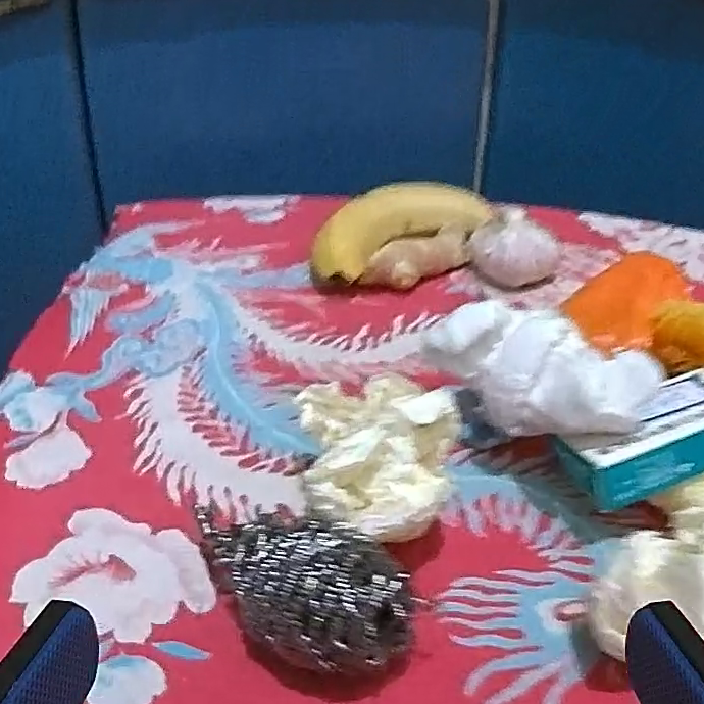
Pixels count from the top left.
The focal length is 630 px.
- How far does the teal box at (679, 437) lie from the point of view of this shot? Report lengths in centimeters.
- The teal box at (679, 437) sits about 20 centimeters away.
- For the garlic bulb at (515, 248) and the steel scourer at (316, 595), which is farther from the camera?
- The garlic bulb, I'd say.
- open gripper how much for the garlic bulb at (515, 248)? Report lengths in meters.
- Probably around 0.05 meters.
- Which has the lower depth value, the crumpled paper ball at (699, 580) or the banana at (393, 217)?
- Should be the crumpled paper ball.
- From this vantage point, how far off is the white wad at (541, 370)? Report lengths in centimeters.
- Its depth is about 22 centimeters.
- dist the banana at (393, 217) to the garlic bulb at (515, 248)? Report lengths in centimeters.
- About 8 centimeters.
